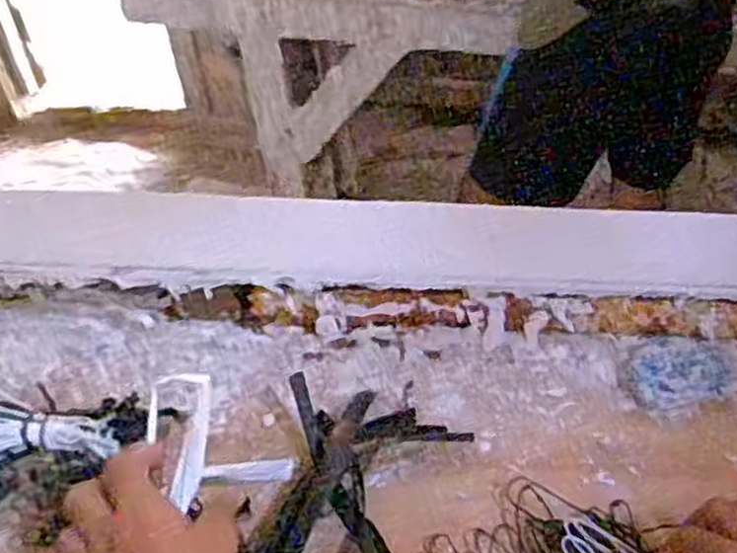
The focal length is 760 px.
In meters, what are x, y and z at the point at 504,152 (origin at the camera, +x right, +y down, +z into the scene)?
(0.253, -0.229, 1.411)

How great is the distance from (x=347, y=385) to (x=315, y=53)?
38.61 inches

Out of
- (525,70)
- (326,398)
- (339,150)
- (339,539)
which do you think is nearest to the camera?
(339,539)

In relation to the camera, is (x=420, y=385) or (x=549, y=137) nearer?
(x=420, y=385)

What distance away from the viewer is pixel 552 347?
2.125 ft

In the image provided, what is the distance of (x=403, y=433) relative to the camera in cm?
57.9

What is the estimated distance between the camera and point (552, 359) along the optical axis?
638 mm

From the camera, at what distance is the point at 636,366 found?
0.604 meters

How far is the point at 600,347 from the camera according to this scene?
2.097 ft

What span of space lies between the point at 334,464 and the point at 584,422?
7.63 inches

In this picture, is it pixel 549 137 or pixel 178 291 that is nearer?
pixel 178 291

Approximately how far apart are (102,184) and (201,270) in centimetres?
191.1

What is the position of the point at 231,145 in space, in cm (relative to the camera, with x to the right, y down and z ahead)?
(-39.3, -39.0, 248.7)

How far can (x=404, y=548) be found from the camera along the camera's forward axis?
50.5cm

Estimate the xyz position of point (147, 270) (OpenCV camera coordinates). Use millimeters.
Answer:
(-173, -4, 680)

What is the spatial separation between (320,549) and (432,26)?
110.8 centimetres

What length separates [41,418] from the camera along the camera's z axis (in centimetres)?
58.0

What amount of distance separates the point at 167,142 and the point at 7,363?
1.952 m

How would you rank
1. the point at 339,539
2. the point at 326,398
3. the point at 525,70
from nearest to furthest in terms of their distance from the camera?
the point at 339,539
the point at 326,398
the point at 525,70

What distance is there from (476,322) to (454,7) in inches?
35.14

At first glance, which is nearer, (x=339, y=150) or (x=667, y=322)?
(x=667, y=322)

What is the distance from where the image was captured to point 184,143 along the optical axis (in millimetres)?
2534

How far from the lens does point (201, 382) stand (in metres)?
0.534
